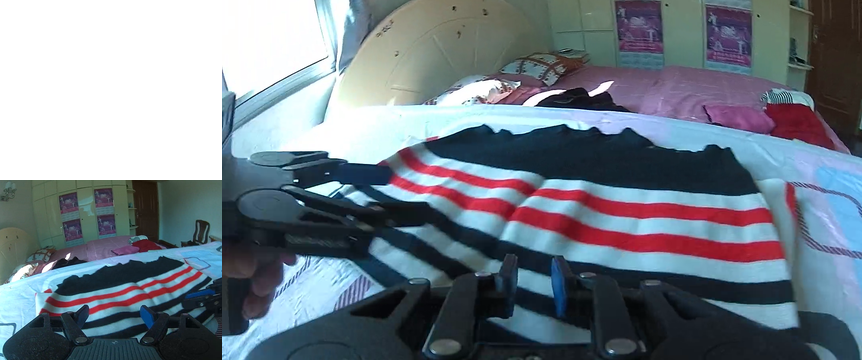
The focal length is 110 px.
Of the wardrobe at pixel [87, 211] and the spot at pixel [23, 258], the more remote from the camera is the wardrobe at pixel [87, 211].
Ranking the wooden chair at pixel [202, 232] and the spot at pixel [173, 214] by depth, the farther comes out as the spot at pixel [173, 214].
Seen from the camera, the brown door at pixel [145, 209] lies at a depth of 2.85m.
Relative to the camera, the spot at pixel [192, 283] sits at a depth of 0.23m.
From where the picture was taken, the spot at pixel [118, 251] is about 1.16m away.
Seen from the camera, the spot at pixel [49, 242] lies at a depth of 2.21m.
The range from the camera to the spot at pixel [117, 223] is 2.43m.
